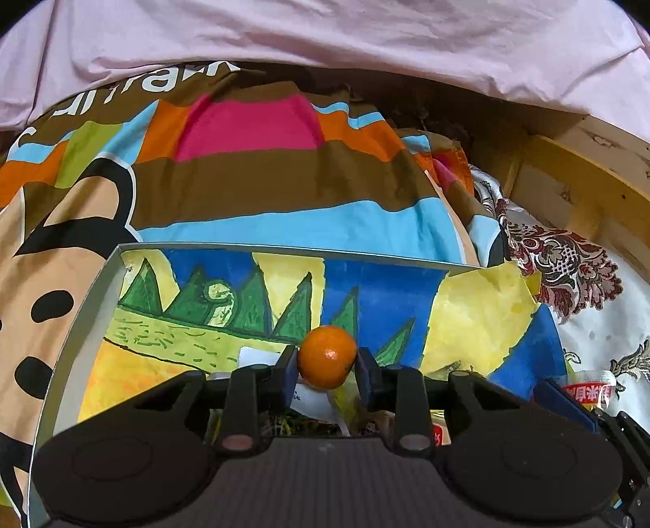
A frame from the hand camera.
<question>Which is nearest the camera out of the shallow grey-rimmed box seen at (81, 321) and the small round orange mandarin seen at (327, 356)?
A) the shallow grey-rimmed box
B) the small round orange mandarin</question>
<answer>B)</answer>
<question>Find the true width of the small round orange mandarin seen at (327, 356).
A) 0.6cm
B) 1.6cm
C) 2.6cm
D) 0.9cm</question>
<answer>C)</answer>
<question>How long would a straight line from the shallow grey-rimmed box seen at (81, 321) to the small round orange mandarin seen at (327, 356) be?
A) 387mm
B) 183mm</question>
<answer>B)</answer>
